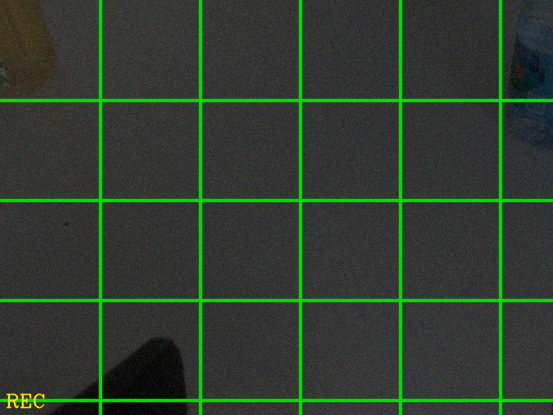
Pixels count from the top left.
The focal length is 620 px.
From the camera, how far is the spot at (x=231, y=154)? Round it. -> 38 cm
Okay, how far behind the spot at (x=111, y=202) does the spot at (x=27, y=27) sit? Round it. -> 8 cm
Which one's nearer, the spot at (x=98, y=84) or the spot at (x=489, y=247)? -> the spot at (x=489, y=247)
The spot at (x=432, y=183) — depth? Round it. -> 35 cm
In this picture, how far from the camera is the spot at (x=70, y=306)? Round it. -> 30 cm
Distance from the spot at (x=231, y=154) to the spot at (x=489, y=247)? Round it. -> 17 cm
